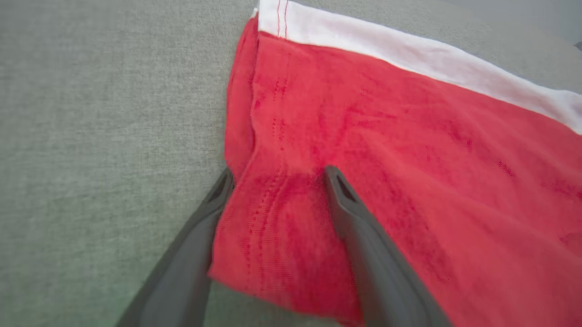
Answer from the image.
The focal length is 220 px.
The point at (449, 157) — depth in metres? Round it. -> The point at (449, 157) lies at roughly 0.12 m from the camera.
What's the range from the camera to the point at (95, 49) in metres? Round it. -> As far as I can tell, the point at (95, 49) is 0.11 m from the camera.
camera to the point at (88, 178) longer than camera to the point at (166, 12)? Return a boolean. -> false
how far is the point at (95, 49) from the point at (449, 157) in real life
(in metres) Round it. -> Measured in 3D, the distance from the point at (449, 157) to the point at (95, 49) is 0.20 m.
For this image, determine the depth of the point at (329, 27). (in metres) Round it. -> As far as I can tell, the point at (329, 27) is 0.14 m from the camera.
Say the depth of the point at (266, 76). (in metres) Round it. -> The camera sees the point at (266, 76) at a depth of 0.12 m.
Is the camera more than 0.2 m away from the point at (56, 100)? Return a boolean. -> false
Kindly provide the distance between the point at (88, 178) and the point at (56, 100). (in metres) Round it. -> As the crow flies, the point at (88, 178) to the point at (56, 100) is 0.04 m.
